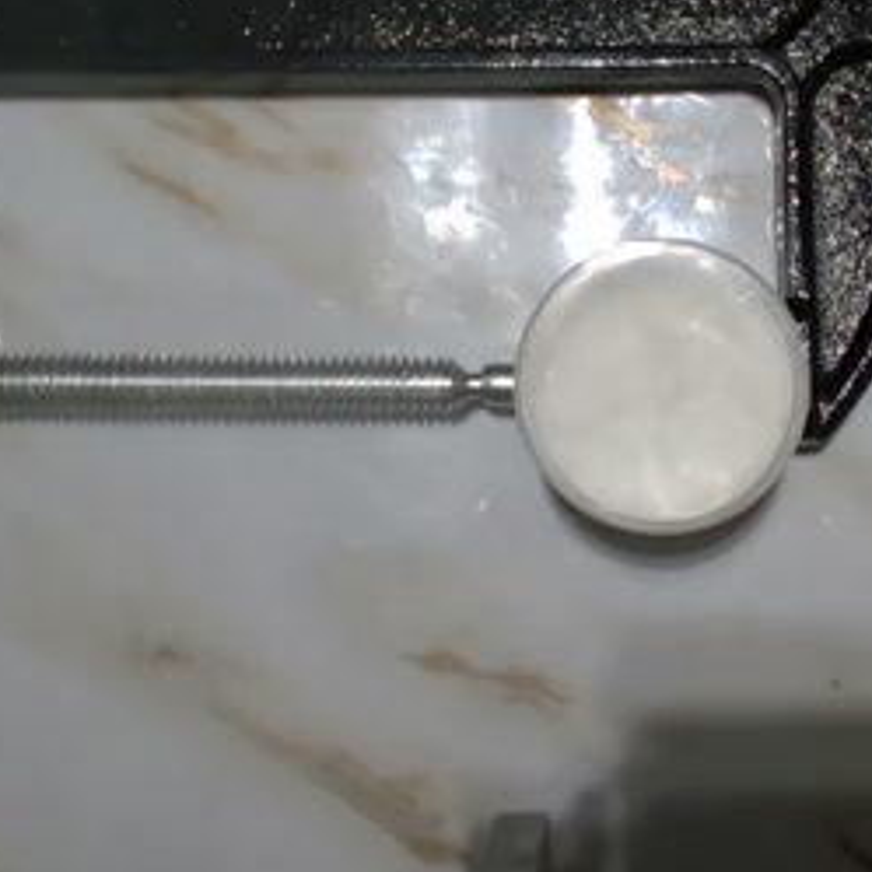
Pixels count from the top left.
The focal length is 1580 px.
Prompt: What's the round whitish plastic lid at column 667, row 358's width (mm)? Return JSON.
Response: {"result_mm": 64}

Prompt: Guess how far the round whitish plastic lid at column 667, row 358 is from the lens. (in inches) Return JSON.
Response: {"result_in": 13.8}

